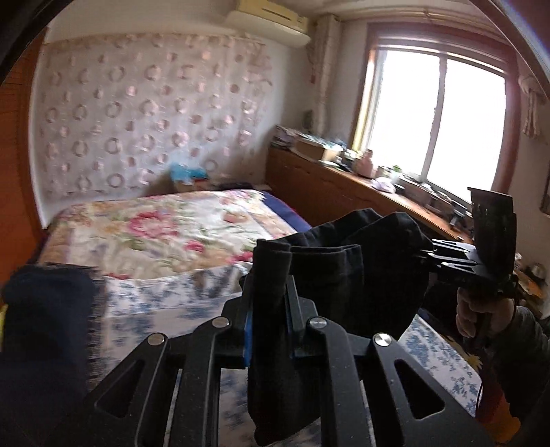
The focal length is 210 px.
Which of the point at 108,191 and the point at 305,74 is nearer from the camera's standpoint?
the point at 108,191

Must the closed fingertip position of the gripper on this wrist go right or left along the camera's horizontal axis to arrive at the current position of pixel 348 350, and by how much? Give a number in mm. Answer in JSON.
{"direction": "right", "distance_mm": 26}

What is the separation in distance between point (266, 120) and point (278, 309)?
2216mm

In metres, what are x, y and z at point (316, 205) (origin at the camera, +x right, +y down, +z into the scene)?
(0.402, -0.223, 1.787)

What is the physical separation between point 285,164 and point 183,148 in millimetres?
987

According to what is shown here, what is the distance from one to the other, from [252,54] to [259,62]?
0.114 meters

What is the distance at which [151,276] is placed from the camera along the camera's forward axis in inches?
25.51

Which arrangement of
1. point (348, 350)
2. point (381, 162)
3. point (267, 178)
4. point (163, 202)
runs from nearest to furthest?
point (348, 350) < point (163, 202) < point (381, 162) < point (267, 178)

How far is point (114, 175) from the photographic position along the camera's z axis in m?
1.434

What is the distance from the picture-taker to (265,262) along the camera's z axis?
3.87 inches

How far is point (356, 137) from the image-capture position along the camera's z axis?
68.95 inches

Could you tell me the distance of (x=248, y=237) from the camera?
100.3 centimetres

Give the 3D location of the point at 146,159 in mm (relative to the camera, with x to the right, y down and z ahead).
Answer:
(-1068, -627, 1552)

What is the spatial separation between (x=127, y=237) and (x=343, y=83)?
2192mm

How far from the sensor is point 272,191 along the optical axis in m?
2.215

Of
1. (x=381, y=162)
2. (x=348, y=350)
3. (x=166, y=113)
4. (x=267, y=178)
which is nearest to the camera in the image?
(x=348, y=350)

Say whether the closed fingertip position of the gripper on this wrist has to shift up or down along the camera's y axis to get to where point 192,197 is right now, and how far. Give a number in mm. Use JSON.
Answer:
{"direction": "up", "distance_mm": 245}

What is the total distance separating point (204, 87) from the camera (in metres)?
1.487

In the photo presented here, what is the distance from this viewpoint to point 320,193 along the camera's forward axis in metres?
1.728

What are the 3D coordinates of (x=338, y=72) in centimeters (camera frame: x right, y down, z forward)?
(70.0, -162.2, 162.3)

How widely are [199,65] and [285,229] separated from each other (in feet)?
5.210

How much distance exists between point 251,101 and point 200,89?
20.68 inches

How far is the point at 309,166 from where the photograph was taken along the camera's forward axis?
1782mm

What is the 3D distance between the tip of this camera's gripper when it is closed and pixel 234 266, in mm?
586

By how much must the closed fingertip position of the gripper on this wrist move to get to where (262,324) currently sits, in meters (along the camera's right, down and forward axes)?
(-0.003, 0.012, -0.030)

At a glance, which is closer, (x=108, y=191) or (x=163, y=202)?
(x=163, y=202)
